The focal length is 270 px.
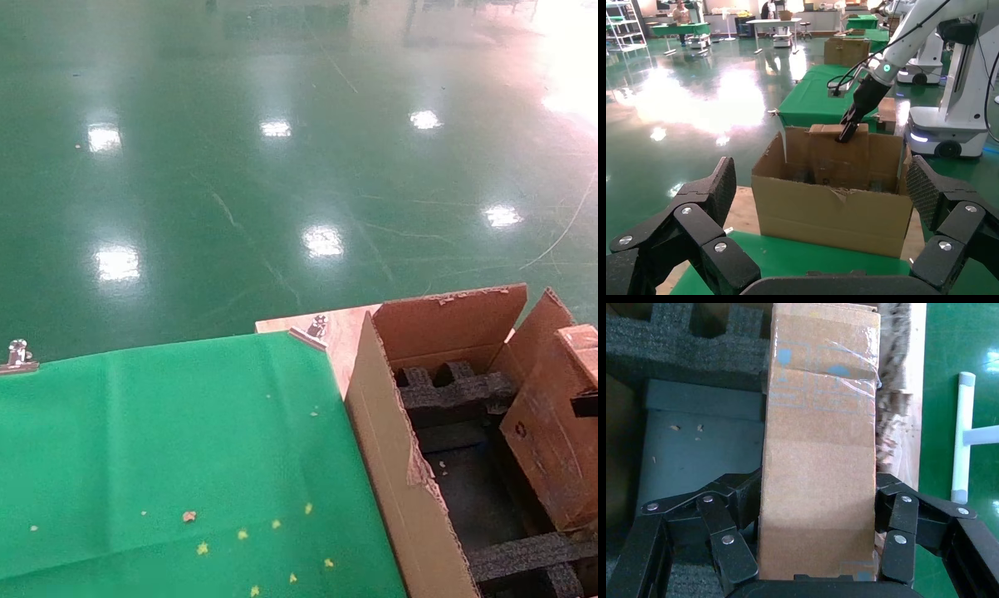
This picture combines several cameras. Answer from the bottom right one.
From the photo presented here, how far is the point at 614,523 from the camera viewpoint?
13.70 inches

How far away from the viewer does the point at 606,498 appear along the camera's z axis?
0.333 metres

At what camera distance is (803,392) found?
124mm

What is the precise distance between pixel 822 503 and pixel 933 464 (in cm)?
32.2

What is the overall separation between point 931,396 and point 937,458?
88 millimetres

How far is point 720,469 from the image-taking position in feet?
1.275

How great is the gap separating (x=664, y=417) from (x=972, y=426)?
444 mm

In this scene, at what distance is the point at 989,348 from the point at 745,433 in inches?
14.71

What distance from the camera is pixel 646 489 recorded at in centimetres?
37.4

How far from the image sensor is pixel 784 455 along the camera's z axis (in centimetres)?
12.1

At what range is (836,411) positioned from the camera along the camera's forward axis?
0.125 m

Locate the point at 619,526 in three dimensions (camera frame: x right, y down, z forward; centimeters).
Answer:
(-24.6, 10.3, 35.0)

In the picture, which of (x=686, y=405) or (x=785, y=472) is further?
(x=686, y=405)

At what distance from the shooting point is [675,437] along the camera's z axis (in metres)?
0.379

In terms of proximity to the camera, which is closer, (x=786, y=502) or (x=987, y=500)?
(x=786, y=502)

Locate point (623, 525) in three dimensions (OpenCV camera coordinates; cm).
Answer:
(-24.5, 10.2, 35.4)

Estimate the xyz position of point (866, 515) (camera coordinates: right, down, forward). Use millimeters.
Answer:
(29, 30, 123)

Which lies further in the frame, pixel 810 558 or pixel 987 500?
pixel 987 500

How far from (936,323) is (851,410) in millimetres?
343

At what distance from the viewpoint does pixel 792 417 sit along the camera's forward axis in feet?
0.402

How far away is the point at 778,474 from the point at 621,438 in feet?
1.052
